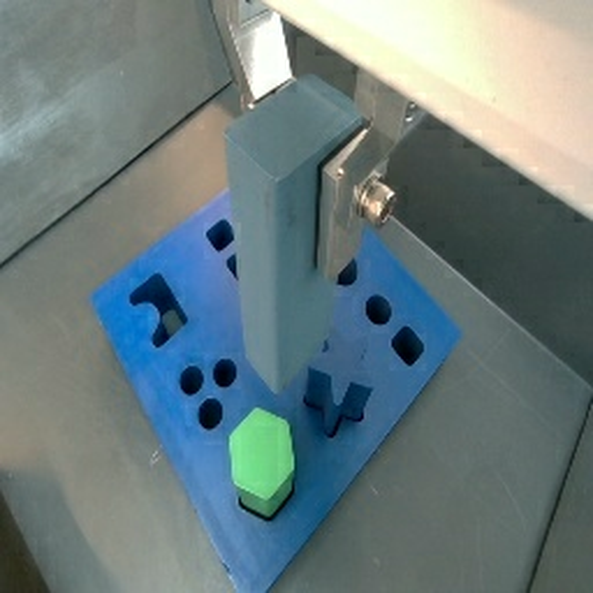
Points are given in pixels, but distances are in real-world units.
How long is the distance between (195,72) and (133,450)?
36.3 cm

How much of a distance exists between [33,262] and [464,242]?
1.490 ft

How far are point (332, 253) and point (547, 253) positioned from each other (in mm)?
289

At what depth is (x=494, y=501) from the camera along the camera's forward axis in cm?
29.9

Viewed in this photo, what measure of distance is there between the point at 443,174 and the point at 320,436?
234mm

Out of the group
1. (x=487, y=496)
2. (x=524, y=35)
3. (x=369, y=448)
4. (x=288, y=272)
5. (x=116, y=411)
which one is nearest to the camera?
(x=524, y=35)

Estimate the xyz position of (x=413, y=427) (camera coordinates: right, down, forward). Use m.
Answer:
(0.111, 0.088, 0.322)

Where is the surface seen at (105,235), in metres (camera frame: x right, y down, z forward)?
(-0.204, -0.051, 0.398)

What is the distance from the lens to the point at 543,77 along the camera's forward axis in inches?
2.35

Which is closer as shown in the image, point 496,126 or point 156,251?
point 496,126

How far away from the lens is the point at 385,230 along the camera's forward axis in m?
0.410

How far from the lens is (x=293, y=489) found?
253mm

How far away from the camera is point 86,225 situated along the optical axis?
15.87 inches

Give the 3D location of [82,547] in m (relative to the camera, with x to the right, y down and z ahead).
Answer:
(-0.162, 0.147, 0.279)

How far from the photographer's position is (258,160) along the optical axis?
0.359ft

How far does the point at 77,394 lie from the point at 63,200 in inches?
7.01

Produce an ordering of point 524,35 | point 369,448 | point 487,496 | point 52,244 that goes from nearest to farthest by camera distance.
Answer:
point 524,35
point 369,448
point 487,496
point 52,244

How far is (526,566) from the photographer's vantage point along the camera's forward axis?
0.281 m

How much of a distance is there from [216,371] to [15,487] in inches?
7.20

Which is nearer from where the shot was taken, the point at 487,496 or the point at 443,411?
the point at 487,496

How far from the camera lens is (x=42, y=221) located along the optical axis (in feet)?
1.293

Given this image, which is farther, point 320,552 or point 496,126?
point 320,552

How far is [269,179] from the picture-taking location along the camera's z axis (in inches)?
4.24
